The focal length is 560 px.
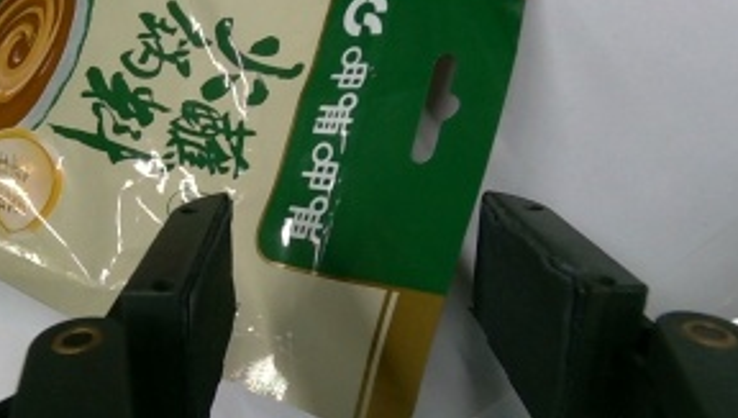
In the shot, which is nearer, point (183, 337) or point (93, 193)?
point (183, 337)

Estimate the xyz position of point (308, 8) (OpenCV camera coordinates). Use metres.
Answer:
(-0.016, -0.051, 0.141)

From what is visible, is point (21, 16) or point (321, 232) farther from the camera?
point (21, 16)

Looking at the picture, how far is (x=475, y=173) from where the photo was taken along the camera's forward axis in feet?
0.347

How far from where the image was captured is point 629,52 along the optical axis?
127mm

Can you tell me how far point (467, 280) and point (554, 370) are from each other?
39 mm

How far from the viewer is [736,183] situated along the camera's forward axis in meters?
0.116

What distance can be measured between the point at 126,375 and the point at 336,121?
7.9cm

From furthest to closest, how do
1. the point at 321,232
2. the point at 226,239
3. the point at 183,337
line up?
the point at 321,232, the point at 226,239, the point at 183,337

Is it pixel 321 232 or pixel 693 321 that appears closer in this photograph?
pixel 693 321

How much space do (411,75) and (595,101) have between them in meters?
0.041

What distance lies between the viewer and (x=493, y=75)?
0.114 meters

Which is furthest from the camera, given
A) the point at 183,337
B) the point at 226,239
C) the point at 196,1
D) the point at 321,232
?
the point at 196,1

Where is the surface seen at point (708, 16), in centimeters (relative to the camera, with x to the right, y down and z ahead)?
(7.2, -4.1, 12.6)

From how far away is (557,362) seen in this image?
0.249 feet

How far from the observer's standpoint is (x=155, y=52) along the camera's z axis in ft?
0.460

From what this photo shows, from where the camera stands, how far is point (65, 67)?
0.459 ft

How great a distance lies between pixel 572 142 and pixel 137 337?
9.7 centimetres

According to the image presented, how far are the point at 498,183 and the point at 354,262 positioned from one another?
38 mm

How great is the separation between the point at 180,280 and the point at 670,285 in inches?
3.66

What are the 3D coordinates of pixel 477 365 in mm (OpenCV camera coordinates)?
(22, 32, 117)

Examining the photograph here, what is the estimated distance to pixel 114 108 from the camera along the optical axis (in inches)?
5.40

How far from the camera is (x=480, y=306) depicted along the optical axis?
111mm
